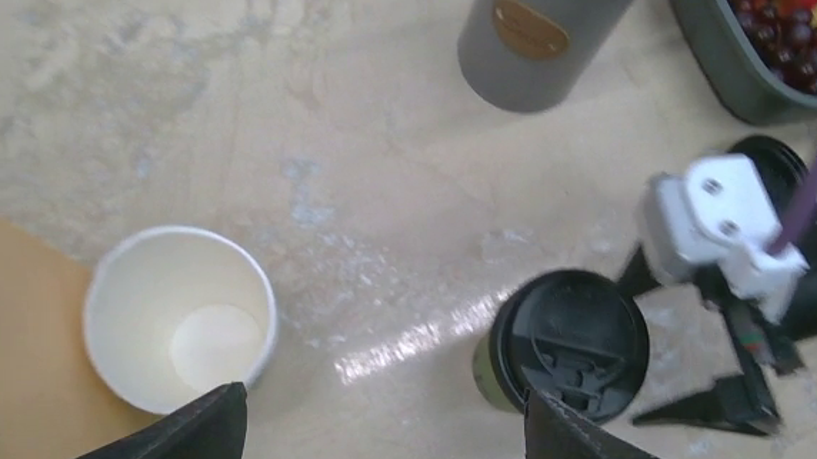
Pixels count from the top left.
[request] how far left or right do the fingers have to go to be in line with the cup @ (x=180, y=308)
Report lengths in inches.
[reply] Left by 5.5 in.
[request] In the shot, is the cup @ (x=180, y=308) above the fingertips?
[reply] Yes.
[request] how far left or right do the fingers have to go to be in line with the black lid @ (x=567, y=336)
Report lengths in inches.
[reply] Right by 3.6 in.
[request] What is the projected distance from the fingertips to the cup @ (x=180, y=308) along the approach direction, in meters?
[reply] 0.156 m.
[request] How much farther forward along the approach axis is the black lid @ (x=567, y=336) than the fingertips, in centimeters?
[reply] 10.6 cm.
